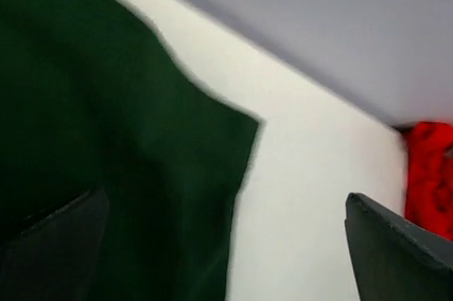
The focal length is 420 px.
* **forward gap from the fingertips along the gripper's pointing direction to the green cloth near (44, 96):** 1.9 centimeters.
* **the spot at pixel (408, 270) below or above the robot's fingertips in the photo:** Below.
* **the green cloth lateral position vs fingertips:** 6.0 centimeters left.
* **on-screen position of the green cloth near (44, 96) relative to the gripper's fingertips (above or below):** Above.
